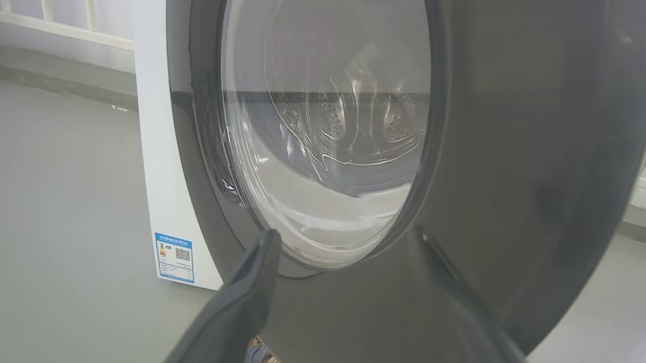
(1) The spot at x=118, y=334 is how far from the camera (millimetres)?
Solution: 561 millimetres.
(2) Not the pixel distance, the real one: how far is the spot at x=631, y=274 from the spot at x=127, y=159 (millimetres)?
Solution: 1784 millimetres.
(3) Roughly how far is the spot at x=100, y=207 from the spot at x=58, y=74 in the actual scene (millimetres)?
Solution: 907 millimetres.
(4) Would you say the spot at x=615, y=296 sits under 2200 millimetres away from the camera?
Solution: Yep.
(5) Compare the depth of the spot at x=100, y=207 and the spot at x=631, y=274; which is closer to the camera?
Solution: The spot at x=100, y=207.
